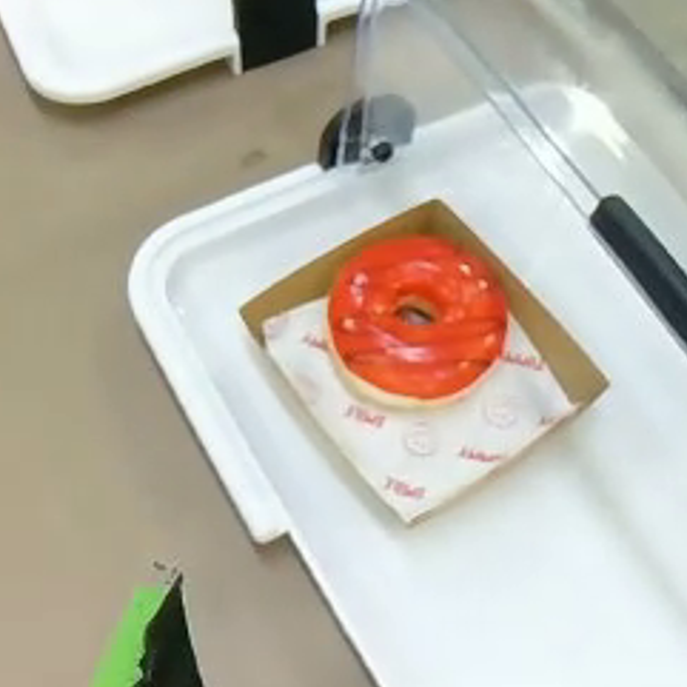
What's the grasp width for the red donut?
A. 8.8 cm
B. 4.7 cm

A

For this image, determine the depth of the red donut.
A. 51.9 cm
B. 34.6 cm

A

